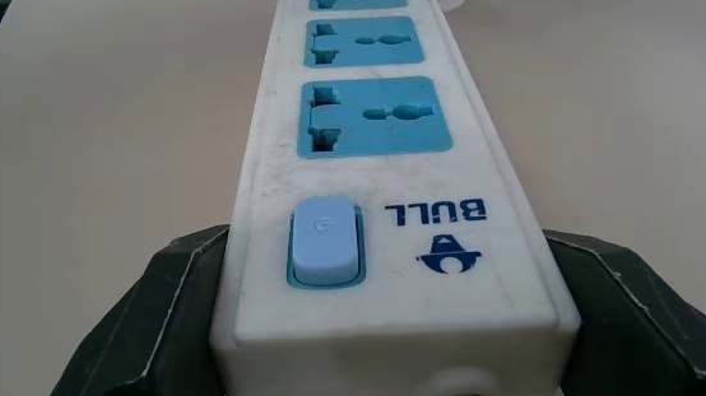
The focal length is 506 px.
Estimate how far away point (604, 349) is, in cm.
6.9
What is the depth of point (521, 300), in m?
0.072
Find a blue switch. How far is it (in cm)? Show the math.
Location: (324, 242)
Edge pixels: (290, 242), (363, 242)
Size in pixels = 363 - 290 = 73 px
True size ≈ 1.1 cm
Depth = focal length · true size / size in pixels = 506 · 1.1 / 73 = 7.6 cm
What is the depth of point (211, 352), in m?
0.072
